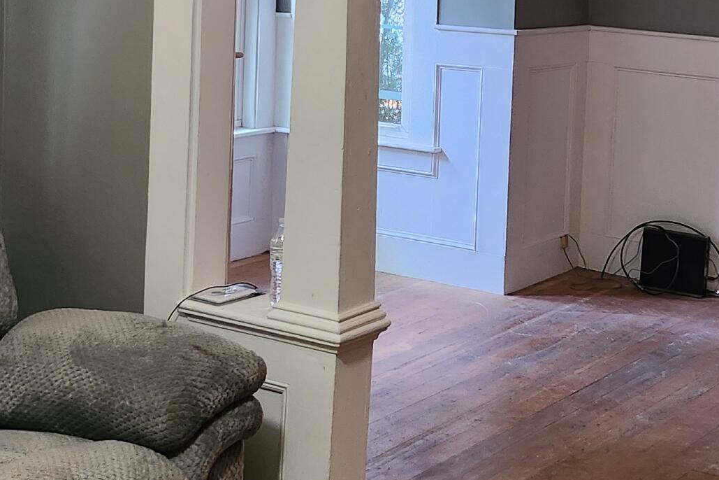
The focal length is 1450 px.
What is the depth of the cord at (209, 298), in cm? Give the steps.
Opposite edges: (167, 314), (260, 288)
Real size ≈ 22.8 cm
Size in pixels = sqrt((260 - 167)^2 + (314 - 288)^2) = 97 px
Distance from the camera = focal length * real size / size in pixels = 1450 * 22.8 / 97 = 340.8 cm
